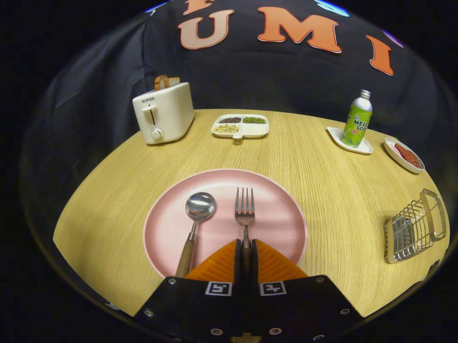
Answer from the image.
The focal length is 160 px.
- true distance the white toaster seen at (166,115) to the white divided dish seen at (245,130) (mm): 217
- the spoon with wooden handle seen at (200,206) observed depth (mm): 208
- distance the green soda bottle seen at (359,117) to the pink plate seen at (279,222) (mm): 370
